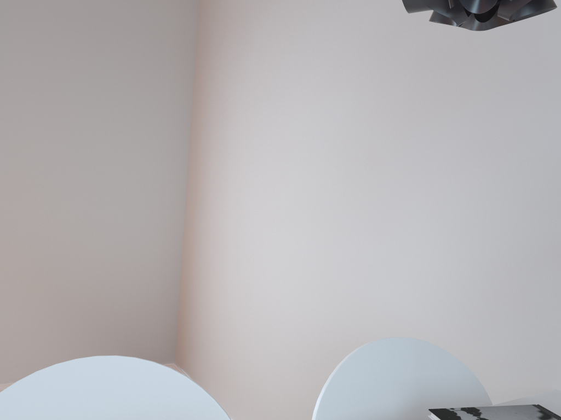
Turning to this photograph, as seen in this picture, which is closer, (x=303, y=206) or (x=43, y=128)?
(x=303, y=206)

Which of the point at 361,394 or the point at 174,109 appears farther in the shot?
the point at 174,109

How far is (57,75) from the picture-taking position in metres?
2.54

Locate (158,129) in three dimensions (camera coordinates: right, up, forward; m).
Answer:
(-0.62, 0.44, 2.82)

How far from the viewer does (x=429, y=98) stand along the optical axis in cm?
135

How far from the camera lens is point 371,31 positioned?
5.15ft

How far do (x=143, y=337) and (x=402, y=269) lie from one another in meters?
1.92

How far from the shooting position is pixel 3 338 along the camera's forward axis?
8.14 ft

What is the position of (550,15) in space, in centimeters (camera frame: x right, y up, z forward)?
(63, 42, 107)

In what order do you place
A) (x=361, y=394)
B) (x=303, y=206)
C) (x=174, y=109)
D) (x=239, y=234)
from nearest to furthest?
(x=361, y=394) < (x=303, y=206) < (x=239, y=234) < (x=174, y=109)

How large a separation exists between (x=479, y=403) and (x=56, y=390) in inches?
30.6

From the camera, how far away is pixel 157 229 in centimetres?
285

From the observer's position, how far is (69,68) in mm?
2563

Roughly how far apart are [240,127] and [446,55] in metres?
1.21

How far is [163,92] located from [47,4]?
2.38 feet

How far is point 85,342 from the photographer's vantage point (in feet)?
8.80

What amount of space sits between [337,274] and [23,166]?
1.75 metres

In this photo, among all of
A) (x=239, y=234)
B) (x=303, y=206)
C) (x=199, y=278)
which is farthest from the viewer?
(x=199, y=278)

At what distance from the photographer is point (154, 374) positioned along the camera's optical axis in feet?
2.38

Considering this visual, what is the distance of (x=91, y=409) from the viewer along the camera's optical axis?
70cm

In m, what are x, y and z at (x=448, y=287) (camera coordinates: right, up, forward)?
(0.47, -0.22, 1.26)

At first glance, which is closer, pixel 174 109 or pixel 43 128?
pixel 43 128

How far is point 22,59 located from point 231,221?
1340 millimetres
